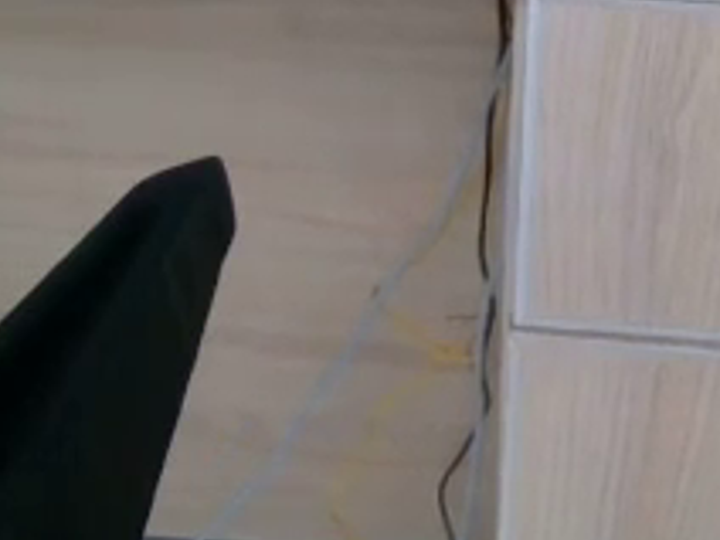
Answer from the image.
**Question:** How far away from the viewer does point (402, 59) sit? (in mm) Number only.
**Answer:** 851

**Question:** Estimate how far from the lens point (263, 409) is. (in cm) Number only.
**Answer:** 113.1

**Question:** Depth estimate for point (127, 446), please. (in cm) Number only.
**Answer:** 10.7

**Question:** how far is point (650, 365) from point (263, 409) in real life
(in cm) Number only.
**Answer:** 76.0

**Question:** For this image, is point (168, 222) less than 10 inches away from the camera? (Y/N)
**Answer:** Y.

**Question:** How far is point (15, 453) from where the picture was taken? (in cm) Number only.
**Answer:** 9.3

